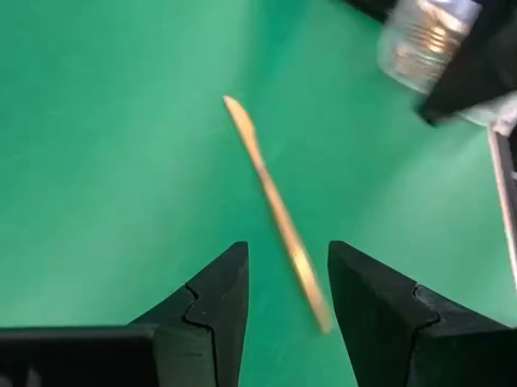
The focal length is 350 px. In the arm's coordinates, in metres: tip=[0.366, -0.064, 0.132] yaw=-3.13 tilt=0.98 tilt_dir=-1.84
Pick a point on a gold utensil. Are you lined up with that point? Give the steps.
Gold utensil: at (243, 123)
Where the gripper would land, going straight down: (193, 337)
Offset right in the picture ≈ 0.028 m
Offset up in the picture ≈ 0.188 m
Picture right, in the arm's axes = (cos(yaw), sin(yaw)) = (cos(-3.13), sin(-3.13)) = (-1.000, -0.012)
Picture up, in the arm's axes = (-sin(yaw), cos(yaw)) = (0.012, -1.000)
Move = offset right × picture right + offset up × picture up = 0.028 × (-1.000, -0.012) + 0.188 × (0.012, -1.000) = (-0.026, -0.188) m
New position = tip + move = (0.366, -0.064) + (-0.026, -0.188) = (0.340, -0.252) m
Distance to move = √((-0.026)² + (-0.188)²) = 0.190 m
Lined up (within 0.02 m)? 0.190 ≥ 0.02, so no
